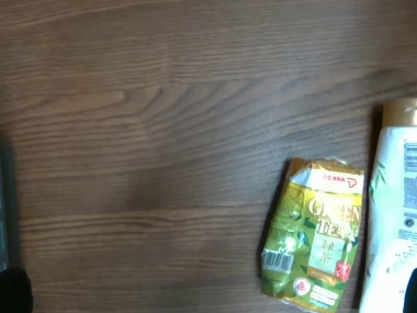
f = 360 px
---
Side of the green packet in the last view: right.
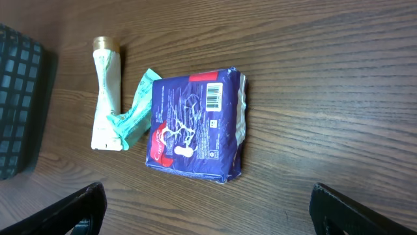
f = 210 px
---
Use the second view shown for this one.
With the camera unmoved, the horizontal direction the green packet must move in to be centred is right.
